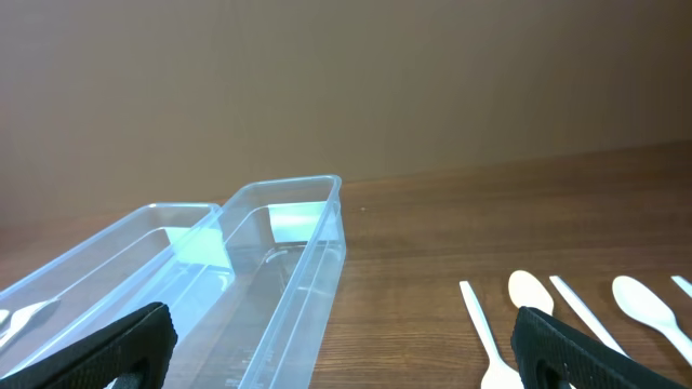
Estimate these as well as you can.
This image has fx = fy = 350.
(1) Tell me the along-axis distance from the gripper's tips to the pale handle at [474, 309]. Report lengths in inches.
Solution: It's 7.1 inches.
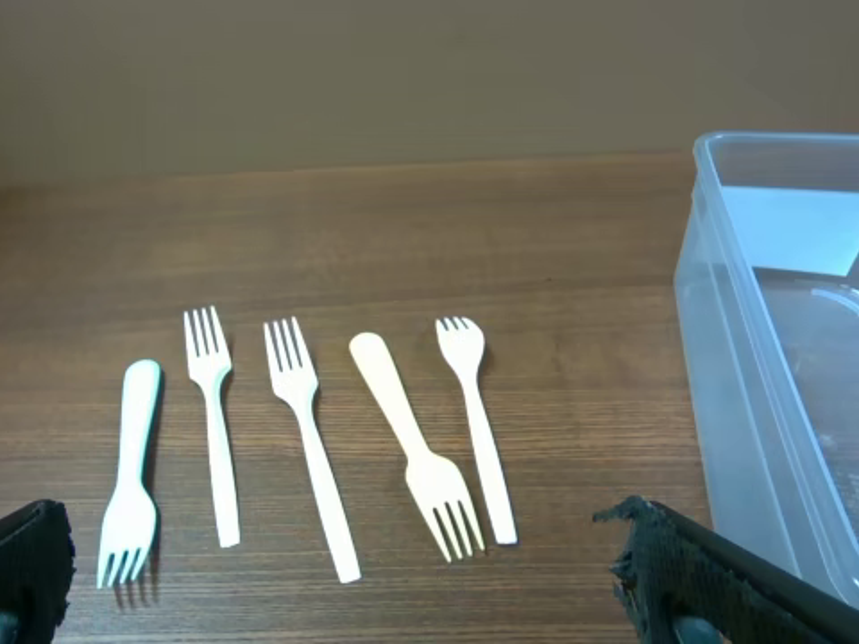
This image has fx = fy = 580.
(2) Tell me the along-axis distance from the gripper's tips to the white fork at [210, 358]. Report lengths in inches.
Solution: It's 10.1 inches.
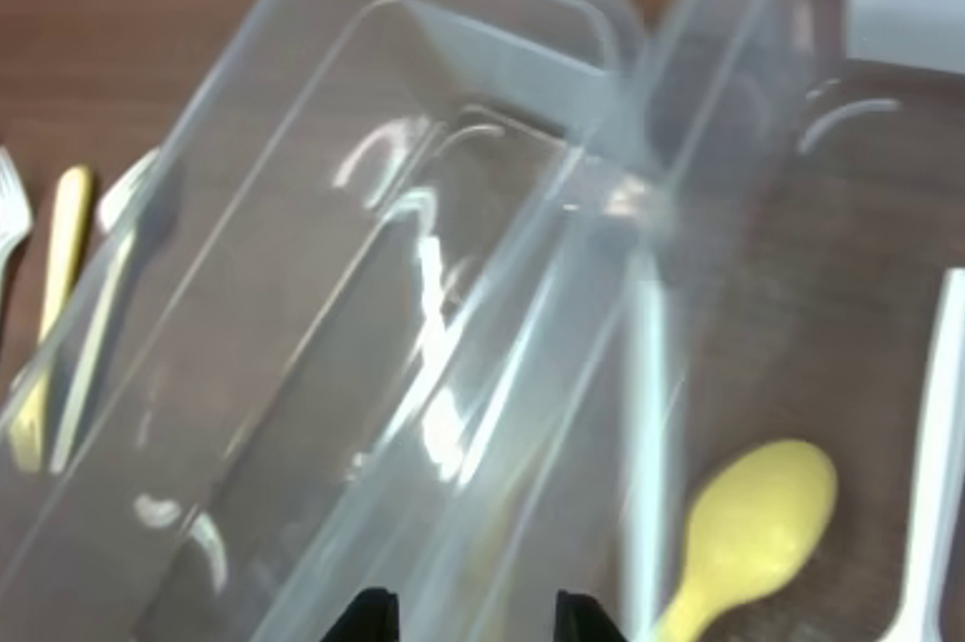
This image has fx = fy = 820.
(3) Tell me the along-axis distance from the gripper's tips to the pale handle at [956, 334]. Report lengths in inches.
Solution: It's 5.4 inches.
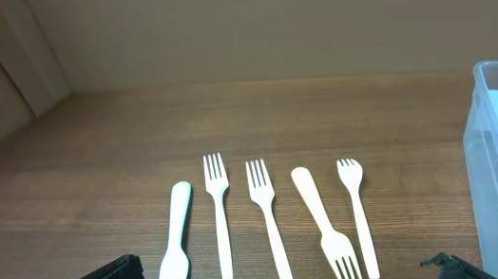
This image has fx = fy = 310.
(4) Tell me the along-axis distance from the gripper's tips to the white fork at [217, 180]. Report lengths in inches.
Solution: It's 10.1 inches.
